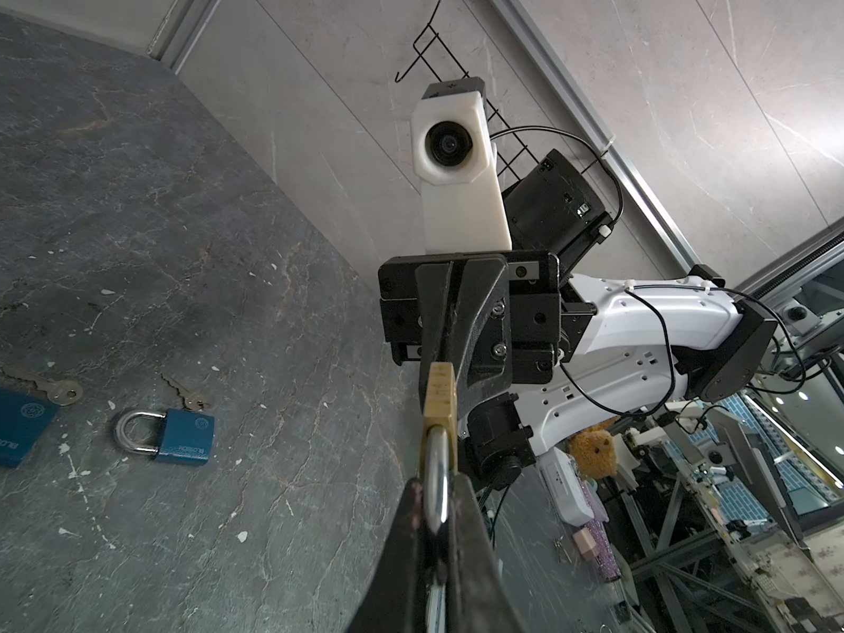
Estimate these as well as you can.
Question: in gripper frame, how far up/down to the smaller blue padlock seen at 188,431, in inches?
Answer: down by 4.9 inches

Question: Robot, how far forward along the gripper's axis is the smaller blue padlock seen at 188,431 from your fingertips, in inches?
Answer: 5.8 inches

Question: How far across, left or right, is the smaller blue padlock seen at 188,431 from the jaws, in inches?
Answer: left by 7.7 inches

